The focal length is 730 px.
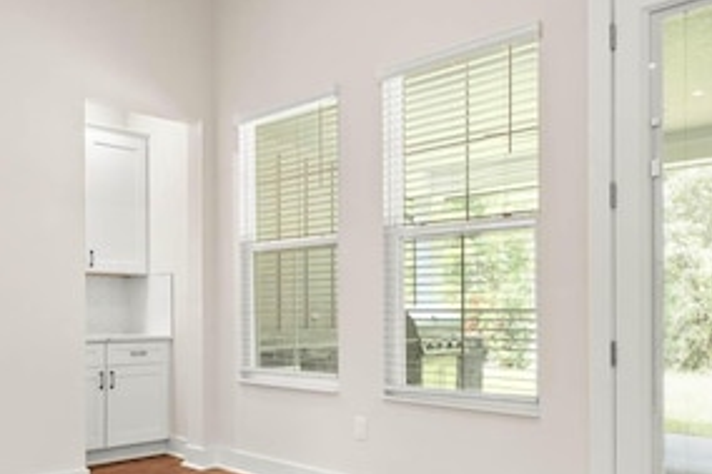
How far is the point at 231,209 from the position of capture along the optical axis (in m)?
4.99

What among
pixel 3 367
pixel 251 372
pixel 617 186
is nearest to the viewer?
pixel 617 186

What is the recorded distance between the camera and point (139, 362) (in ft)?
17.1

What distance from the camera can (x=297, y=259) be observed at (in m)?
4.64

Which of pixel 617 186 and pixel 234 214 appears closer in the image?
pixel 617 186

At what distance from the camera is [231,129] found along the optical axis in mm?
5044

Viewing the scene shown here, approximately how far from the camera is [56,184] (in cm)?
420

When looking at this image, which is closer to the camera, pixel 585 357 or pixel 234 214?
pixel 585 357

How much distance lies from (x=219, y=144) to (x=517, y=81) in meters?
2.27

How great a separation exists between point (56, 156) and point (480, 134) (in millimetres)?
2396

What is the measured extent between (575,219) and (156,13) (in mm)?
3067

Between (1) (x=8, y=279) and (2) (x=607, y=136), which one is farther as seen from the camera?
(1) (x=8, y=279)

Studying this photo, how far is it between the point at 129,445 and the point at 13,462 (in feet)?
4.24

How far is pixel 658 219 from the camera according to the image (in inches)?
121

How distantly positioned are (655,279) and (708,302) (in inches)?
8.1

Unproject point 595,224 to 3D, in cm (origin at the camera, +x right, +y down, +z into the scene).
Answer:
(98, -3, 323)

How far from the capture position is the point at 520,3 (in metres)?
3.63

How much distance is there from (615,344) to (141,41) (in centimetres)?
340

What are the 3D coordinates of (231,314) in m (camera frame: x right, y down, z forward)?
(-0.86, 0.54, 4.92)

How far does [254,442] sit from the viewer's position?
15.3ft

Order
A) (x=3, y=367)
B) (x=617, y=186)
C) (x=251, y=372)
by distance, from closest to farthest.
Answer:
(x=617, y=186)
(x=3, y=367)
(x=251, y=372)

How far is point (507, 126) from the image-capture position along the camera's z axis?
3647 mm

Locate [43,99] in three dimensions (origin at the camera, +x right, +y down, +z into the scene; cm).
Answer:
(-183, -79, 420)
